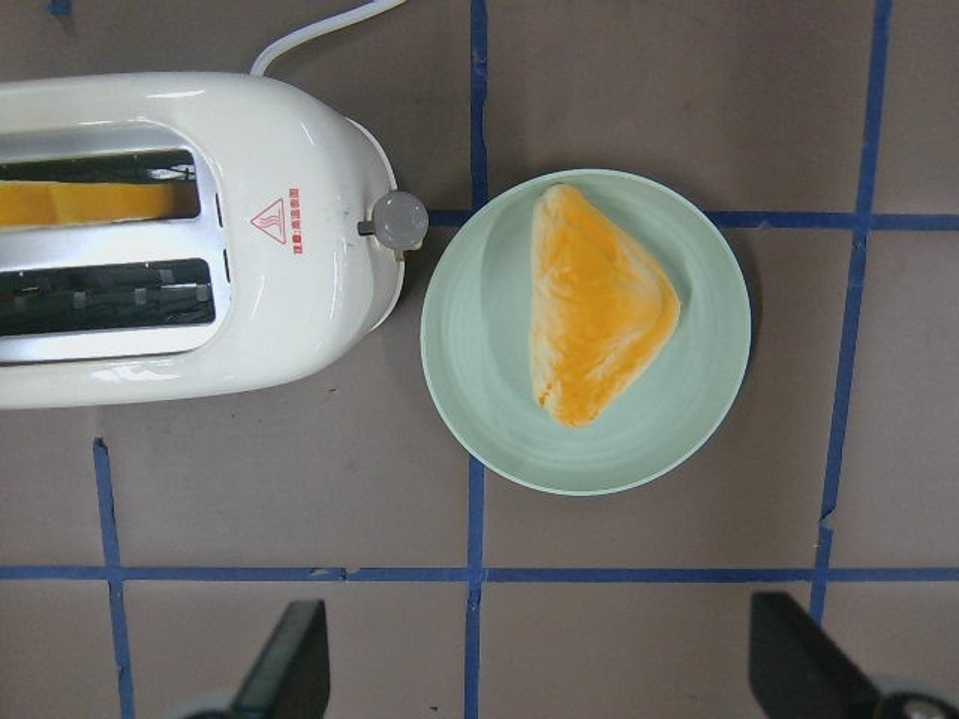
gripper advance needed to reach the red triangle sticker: 119 mm
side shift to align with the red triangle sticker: 94 mm left
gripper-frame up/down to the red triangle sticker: 102 mm up
